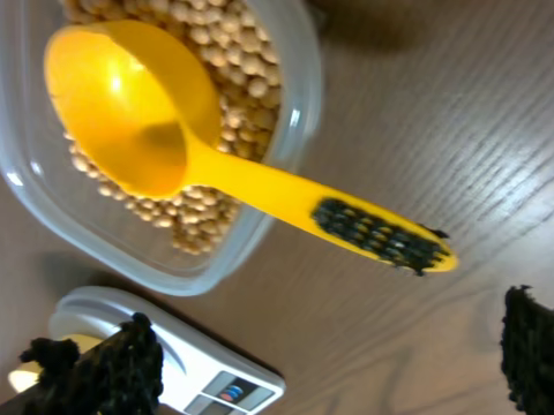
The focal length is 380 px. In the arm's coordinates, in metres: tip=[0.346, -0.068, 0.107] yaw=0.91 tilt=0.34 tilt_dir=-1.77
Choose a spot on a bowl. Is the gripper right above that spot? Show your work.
Bowl: pixel (14, 23)
Spot straight below the gripper: (355, 243)
Gap right in the picture ≈ -0.129 m
Gap up in the picture ≈ 0.063 m
Picture right, in the arm's axes = (cos(yaw), sin(yaw)) = (cos(0.91), sin(0.91)) = (0.614, 0.790)
Picture up, in the arm's axes = (-sin(yaw), cos(yaw)) = (-0.790, 0.614)
Move = gap right × picture right + gap up × picture up = -0.129 × (0.614, 0.790) + 0.063 × (-0.790, 0.614) = (-0.129, -0.063) m
Target = tip + move = (0.346, -0.068) + (-0.129, -0.063) = (0.217, -0.131) m
Distance to move = √((-0.129)² + (-0.063)²) = 0.144 m
Lined up (within 0.02 m)? 0.144 ≥ 0.02, so no
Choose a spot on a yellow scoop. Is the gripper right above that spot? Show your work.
Yellow scoop: pixel (132, 91)
Spot straight below the gripper: (355, 243)
Gap right in the picture ≈ -0.096 m
Gap up in the picture ≈ 0.038 m
Picture right, in the arm's axes = (cos(yaw), sin(yaw)) = (cos(0.91), sin(0.91)) = (0.614, 0.790)
Picture up, in the arm's axes = (-sin(yaw), cos(yaw)) = (-0.790, 0.614)
Move = gap right × picture right + gap up × picture up = -0.096 × (0.614, 0.790) + 0.038 × (-0.790, 0.614) = (-0.089, -0.053) m
Target = tip + move = (0.346, -0.068) + (-0.089, -0.053) = (0.257, -0.121) m
Distance to move = √((-0.089)² + (-0.053)²) = 0.104 m
Lined up (within 0.02 m)? 0.104 ≥ 0.02, so no
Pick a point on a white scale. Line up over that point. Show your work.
White scale: pixel (217, 382)
Spot straight below the gripper: (355, 243)
Gap right in the picture ≈ -0.134 m
Gap up in the picture ≈ -0.251 m
Picture right, in the arm's axes = (cos(yaw), sin(yaw)) = (cos(0.91), sin(0.91)) = (0.614, 0.790)
Picture up, in the arm's axes = (-sin(yaw), cos(yaw)) = (-0.790, 0.614)
Move = gap right × picture right + gap up × picture up = -0.134 × (0.614, 0.790) + (-0.251) × (-0.790, 0.614) = (0.116, -0.260) m
Target = tip + move = (0.346, -0.068) + (0.116, -0.260) = (0.462, -0.328) m
Distance to move = √(0.116² + (-0.260)²) = 0.285 m
Lined up already (within 0.02 m)? 0.285 ≥ 0.02, so no
